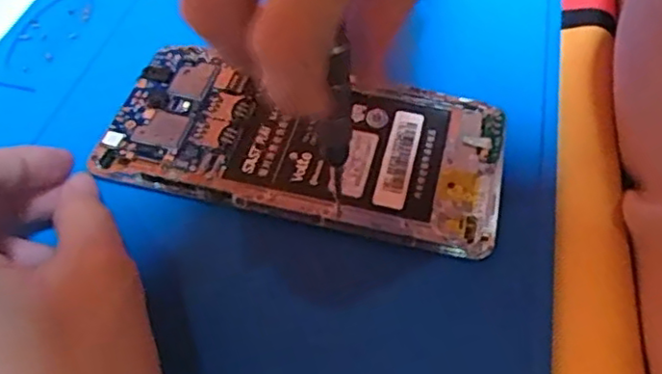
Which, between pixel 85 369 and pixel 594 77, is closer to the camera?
pixel 85 369

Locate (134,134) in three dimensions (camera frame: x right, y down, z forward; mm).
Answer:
(-70, -19, 232)

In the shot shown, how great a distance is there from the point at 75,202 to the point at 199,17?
80 millimetres

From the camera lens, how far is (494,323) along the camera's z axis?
0.648 feet

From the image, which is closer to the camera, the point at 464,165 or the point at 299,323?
the point at 299,323

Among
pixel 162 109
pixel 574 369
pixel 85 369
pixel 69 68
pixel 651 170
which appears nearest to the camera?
pixel 85 369

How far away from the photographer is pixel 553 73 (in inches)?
10.43

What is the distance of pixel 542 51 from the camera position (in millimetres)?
270

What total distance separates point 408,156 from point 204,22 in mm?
110

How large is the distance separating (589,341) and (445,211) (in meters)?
0.059

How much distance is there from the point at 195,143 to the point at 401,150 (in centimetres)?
7.4

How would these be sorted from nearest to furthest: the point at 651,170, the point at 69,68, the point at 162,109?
the point at 651,170 → the point at 162,109 → the point at 69,68

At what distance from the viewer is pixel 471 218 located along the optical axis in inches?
8.57

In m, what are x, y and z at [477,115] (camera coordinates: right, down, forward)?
(0.056, -0.027, 0.245)

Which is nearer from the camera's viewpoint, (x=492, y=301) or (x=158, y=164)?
(x=492, y=301)

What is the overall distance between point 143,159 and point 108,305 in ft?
0.264

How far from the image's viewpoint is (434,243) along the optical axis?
0.693ft

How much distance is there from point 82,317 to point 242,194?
0.261 feet

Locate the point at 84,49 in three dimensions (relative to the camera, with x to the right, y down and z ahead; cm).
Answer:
(-10.5, -5.8, 27.4)

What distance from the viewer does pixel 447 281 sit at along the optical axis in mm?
206

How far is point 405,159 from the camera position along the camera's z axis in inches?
9.16

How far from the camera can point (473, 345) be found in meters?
0.194

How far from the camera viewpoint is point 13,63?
0.263m
